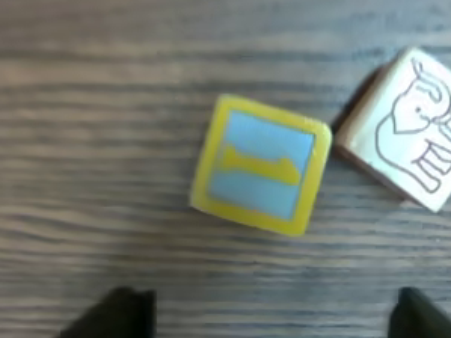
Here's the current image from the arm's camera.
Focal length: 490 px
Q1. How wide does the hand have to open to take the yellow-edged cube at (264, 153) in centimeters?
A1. roughly 3.0 cm

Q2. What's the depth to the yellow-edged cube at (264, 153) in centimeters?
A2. roughly 12.3 cm

